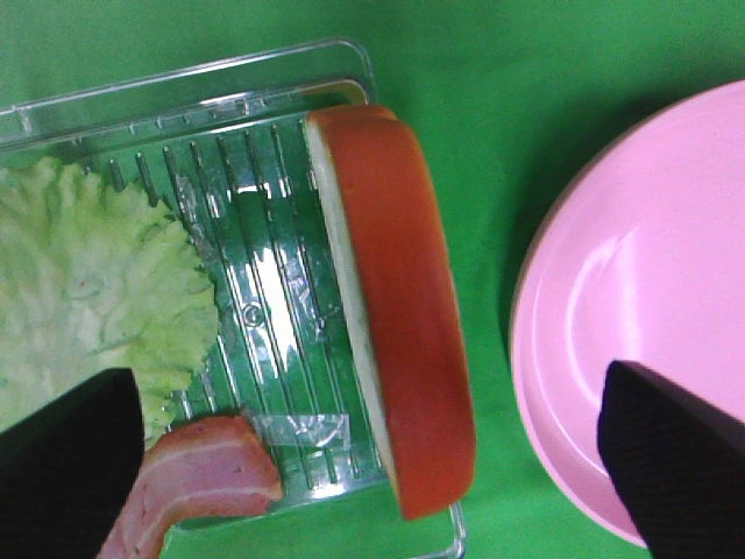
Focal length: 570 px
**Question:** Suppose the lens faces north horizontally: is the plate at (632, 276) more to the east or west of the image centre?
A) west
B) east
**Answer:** B) east

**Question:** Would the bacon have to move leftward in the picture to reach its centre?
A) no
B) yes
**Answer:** A) no

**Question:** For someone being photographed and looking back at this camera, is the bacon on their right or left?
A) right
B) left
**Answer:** A) right

